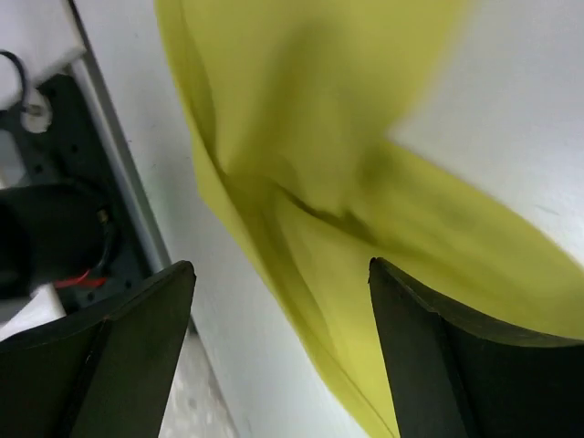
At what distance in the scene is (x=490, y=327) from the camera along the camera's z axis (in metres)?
0.077

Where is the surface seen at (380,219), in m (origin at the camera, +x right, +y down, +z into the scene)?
(0.044, -0.001, 0.183)

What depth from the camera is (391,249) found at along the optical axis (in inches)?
7.27

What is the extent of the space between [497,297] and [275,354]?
131mm

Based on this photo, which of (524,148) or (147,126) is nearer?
(524,148)

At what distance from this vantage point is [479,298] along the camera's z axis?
175 mm

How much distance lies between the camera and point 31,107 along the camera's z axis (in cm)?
24.9

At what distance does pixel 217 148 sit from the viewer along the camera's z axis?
202mm

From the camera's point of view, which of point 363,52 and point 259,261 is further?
point 259,261

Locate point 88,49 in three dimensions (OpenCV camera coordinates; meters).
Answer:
(-0.135, -0.113, 0.234)

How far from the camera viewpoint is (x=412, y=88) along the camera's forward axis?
16.9cm

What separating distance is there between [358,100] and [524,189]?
0.087 meters

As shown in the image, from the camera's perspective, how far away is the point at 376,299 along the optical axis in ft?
0.461

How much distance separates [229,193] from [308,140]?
5.4cm

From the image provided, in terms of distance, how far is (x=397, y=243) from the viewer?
0.599 feet

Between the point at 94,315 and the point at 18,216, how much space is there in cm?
15.0

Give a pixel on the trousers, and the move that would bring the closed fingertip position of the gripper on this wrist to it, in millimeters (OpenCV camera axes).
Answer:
(301, 137), offset (9, -63, 40)
